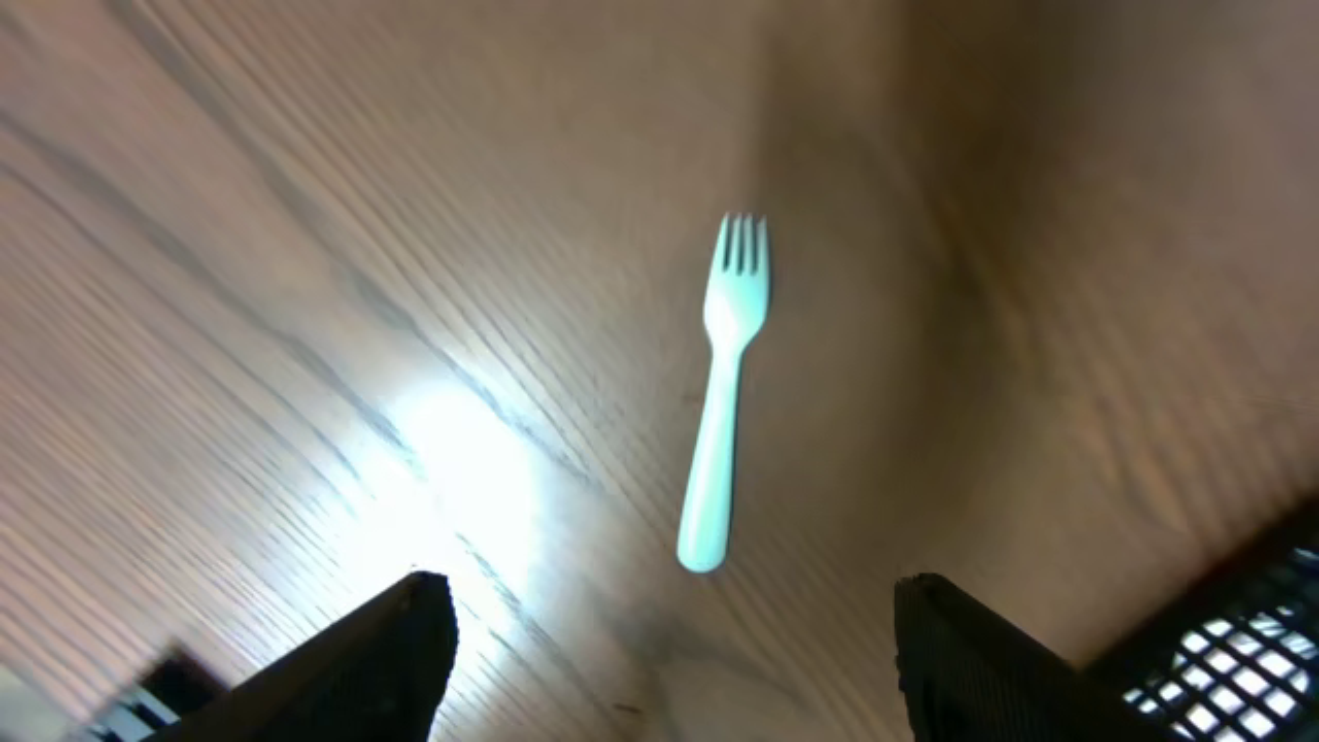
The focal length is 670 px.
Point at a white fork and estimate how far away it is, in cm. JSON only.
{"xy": [738, 271], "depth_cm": 28.4}
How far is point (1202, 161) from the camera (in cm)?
29.1
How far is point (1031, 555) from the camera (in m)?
0.322
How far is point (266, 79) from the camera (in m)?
0.271
